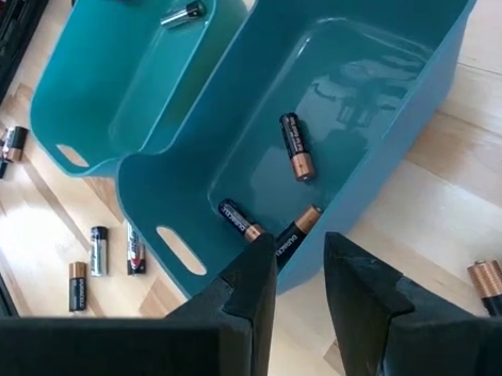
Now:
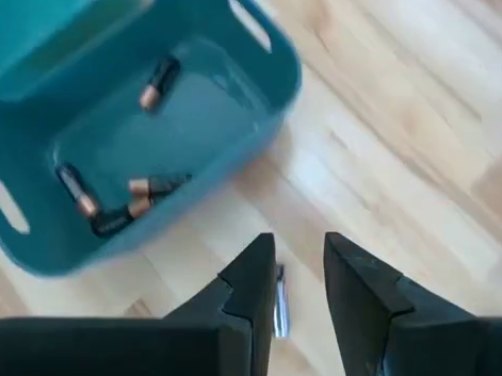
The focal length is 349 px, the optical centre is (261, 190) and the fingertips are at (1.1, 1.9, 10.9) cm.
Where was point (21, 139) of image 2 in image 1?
[181, 187]
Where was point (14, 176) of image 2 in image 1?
[183, 223]
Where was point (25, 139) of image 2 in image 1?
[183, 186]
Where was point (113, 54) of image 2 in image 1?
[239, 71]
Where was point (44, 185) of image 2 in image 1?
[210, 226]
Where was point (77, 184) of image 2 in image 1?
[240, 216]
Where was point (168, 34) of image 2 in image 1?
[287, 29]
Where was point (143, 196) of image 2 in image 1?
[309, 209]
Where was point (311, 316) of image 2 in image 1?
out of view
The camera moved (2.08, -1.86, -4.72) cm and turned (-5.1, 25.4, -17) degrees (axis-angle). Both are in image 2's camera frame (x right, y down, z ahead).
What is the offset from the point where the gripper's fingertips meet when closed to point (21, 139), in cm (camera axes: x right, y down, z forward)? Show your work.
In image 1: (181, 187)
Lens distortion: small
With the camera's turn undone = (181, 187) rotated by (5.1, -25.4, 17) degrees = (-2, 95)
Parallax in y = 95 - 139 = -44 px
Pixels from centre = 95 - 190 = -95 px
Depth = (focal length * move down - pixels from centre * move ahead) / parallax = (349 * (-1.86) - (-95) * (-4.72)) / (-44) = (-649.14 - 448.4) / (-44) = -1097.54 / (-44) = 24.9 cm
Right of the camera: about -17.3 cm
Down from the camera: about -3.8 cm
From the fingertips = (right, down, depth) - fingertips = (-17.3, -3.8, 24.9) - (1.1, 1.9, 10.9) = (-18.4, -5.7, 14.0) cm
Between the fingers? no
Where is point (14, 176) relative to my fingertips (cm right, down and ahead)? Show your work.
In image 1: (183, 223)
Lens distortion: small
With the camera's turn undone = (183, 223) rotated by (5.1, -25.4, 17) degrees = (-12, 139)
Parallax in y = 139 - 176 = -37 px
Pixels from centre = 139 - 190 = -51 px
Depth = (focal length * move down - pixels from centre * move ahead) / parallax = (349 * (-1.86) - (-51) * (-4.72)) / (-37) = (-649.14 - 240.72) / (-37) = -889.86 / (-37) = 24.1 cm
Right of the camera: about -17.3 cm
Down from the camera: about -1.0 cm
From the fingertips = (right, down, depth) - fingertips = (-17.3, -1.0, 24.1) - (1.1, 1.9, 10.9) = (-18.4, -2.9, 13.2) cm
Between the fingers? no
